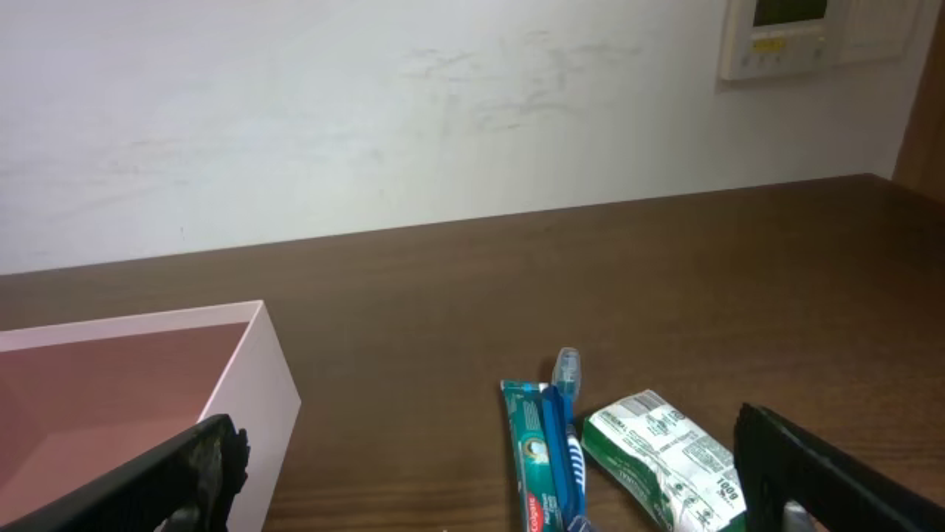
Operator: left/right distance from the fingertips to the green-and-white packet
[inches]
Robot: right 4.1 inches
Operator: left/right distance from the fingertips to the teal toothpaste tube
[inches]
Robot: right 1.4 inches
